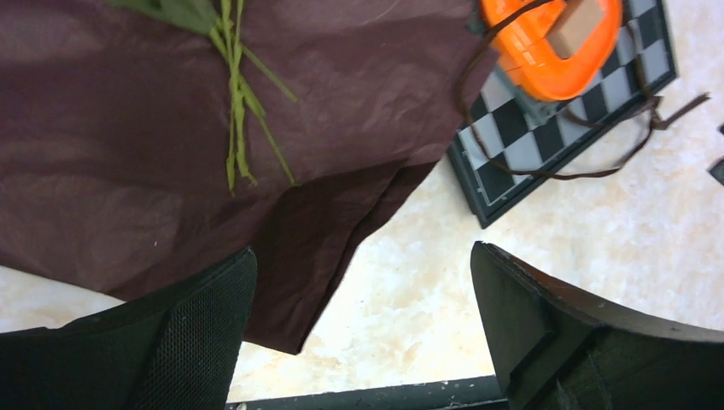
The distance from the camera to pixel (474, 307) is 35.5 centimetres.
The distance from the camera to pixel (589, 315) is 7.7 centimetres.
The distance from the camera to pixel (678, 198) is 48.1 centimetres.
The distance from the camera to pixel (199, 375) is 9.6 centimetres.
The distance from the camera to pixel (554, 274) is 39.8 centimetres.
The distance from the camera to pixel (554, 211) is 38.6 centimetres.
